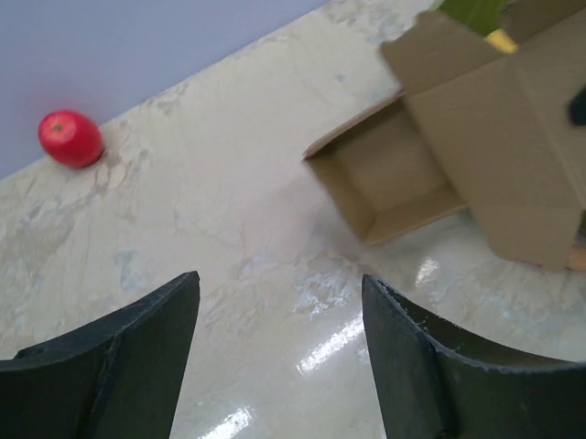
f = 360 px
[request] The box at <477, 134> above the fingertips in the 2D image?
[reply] Yes.
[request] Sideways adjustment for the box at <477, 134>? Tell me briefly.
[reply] About 12.1 centimetres to the right, I think.
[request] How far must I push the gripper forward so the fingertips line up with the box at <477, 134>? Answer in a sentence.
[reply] It's 10.8 centimetres.
